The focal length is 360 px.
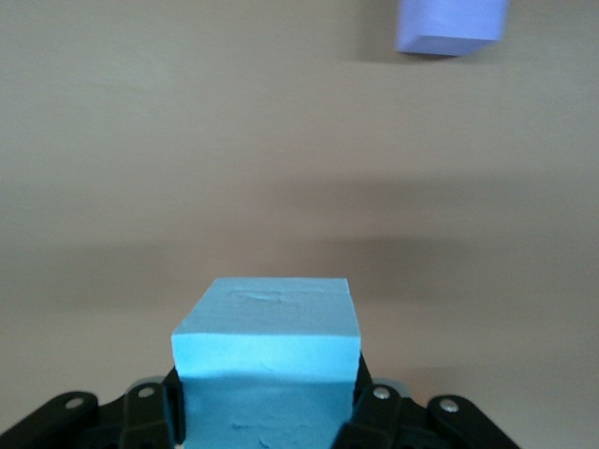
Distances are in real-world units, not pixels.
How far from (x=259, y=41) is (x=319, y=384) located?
0.292 meters

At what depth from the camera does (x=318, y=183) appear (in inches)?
13.69

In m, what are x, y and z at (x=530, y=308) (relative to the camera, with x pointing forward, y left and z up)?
(0.389, -0.247, -0.089)

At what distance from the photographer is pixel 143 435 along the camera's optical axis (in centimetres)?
8.9

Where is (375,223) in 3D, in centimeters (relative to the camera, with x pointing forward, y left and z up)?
(35.9, -7.3, 0.3)

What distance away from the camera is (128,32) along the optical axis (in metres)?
0.309

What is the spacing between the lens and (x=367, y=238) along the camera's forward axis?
1.191 feet

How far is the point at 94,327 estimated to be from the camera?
1.245ft

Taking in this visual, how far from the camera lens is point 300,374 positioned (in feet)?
0.397

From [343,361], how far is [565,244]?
0.361 meters

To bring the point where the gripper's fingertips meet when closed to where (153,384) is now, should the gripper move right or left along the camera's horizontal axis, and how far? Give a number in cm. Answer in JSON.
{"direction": "left", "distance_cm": 3.8}

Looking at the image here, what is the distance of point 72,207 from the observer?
0.347 m

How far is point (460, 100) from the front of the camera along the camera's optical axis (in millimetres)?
331

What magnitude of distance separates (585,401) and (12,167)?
663mm

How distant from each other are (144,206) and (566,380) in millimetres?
502

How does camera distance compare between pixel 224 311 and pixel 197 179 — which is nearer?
pixel 224 311

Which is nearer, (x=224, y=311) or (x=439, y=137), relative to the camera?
(x=224, y=311)

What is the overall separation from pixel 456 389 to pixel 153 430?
411mm

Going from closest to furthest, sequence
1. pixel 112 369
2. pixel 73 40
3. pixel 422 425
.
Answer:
pixel 422 425
pixel 73 40
pixel 112 369

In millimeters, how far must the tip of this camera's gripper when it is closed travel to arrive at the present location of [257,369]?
45

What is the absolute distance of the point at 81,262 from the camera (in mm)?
361

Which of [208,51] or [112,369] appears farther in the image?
[112,369]

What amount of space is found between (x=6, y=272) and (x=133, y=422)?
0.364 m

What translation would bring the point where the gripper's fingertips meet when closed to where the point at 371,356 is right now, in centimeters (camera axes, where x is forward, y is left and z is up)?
(23.5, -8.7, -8.5)

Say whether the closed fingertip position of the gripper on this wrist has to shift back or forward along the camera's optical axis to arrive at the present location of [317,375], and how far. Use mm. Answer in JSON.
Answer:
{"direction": "back", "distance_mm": 43}

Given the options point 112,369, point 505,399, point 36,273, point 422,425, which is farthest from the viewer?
point 505,399

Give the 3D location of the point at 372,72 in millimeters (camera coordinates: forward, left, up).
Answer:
(323, -63, 138)
